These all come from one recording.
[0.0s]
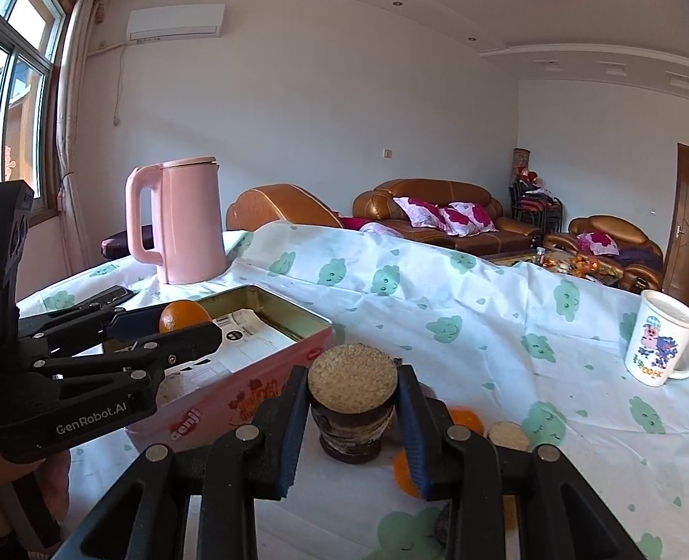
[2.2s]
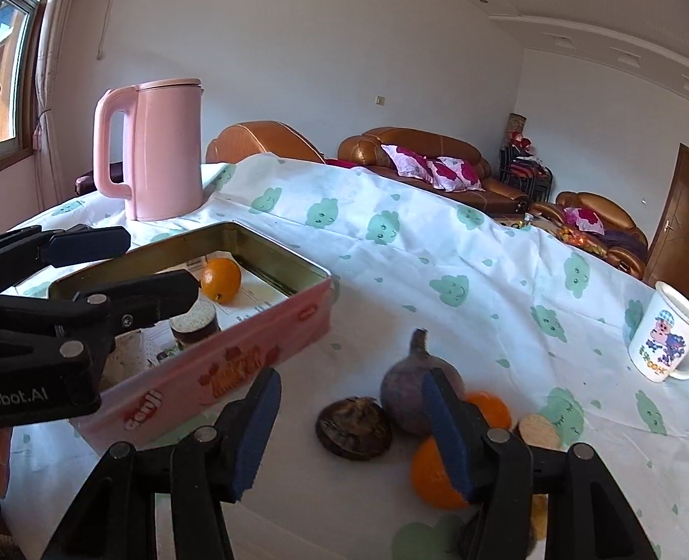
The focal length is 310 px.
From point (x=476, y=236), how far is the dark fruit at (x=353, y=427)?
The distance of point (x=476, y=236) from the dark fruit at (x=353, y=427) is about 0.32m.
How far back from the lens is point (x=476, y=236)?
The distance from the camera to point (x=476, y=236) is 0.38m.
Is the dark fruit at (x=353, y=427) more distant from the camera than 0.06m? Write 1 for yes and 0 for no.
1
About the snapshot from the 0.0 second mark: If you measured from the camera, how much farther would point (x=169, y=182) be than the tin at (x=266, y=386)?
The extra depth of point (x=169, y=182) over the tin at (x=266, y=386) is 0.20m.
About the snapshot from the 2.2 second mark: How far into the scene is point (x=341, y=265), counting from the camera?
Point (x=341, y=265) appears at a camera distance of 0.33m.
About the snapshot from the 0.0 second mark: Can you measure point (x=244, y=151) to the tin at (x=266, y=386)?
The straight-line distance between point (x=244, y=151) and the tin at (x=266, y=386) is 2.45m.
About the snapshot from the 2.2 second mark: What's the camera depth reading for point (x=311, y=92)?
Point (x=311, y=92) is at a depth of 2.26m.
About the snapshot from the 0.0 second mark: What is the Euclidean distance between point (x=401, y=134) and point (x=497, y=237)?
Point (x=401, y=134) and point (x=497, y=237) are 1.43m apart.
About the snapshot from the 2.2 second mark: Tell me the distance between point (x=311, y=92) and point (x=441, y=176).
Between point (x=311, y=92) and point (x=441, y=176), the distance is 1.35m.
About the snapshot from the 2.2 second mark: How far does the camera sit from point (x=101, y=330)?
Point (x=101, y=330) sits 0.07m from the camera.
